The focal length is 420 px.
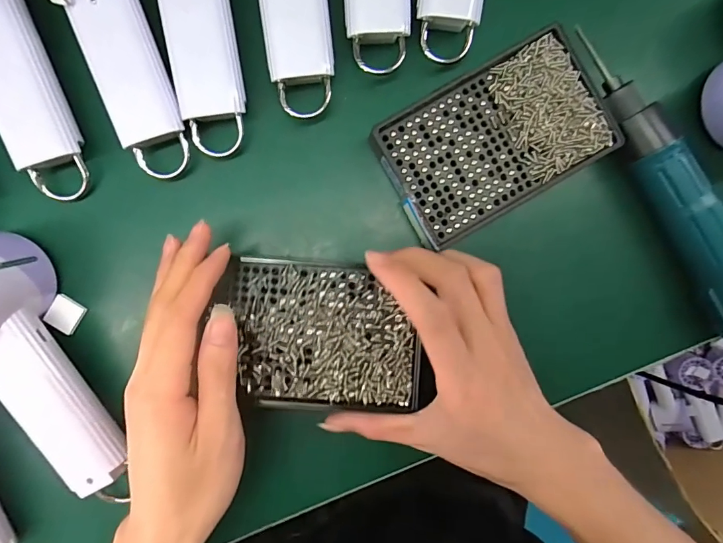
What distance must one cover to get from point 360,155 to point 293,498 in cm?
24.3

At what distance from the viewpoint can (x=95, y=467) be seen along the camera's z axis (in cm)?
25.9

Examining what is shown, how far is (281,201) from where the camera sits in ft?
0.98

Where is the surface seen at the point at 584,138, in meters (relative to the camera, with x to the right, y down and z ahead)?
(0.141, -0.084, 0.264)

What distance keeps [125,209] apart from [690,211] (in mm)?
363

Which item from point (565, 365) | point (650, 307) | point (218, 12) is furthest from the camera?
point (565, 365)

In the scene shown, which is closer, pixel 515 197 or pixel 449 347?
pixel 449 347

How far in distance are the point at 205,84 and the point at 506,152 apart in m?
0.20

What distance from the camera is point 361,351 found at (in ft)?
0.84

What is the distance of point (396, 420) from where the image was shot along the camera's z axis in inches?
9.55

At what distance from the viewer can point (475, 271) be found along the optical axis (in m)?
0.23

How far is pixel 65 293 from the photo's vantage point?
0.28 meters

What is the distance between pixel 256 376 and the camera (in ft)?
0.84

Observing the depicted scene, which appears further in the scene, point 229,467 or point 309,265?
point 309,265

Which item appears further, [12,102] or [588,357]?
[588,357]

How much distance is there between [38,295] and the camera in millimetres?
262

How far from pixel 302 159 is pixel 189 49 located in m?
0.09

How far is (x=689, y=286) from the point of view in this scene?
276mm

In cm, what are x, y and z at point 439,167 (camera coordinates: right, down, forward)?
(5.1, -6.8, 27.3)

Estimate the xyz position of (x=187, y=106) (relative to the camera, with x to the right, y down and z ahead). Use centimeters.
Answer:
(-10.8, -10.3, 26.1)

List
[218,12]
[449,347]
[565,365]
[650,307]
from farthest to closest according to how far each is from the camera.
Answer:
[565,365], [650,307], [218,12], [449,347]

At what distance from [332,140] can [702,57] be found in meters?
0.26

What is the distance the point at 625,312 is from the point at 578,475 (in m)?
0.12
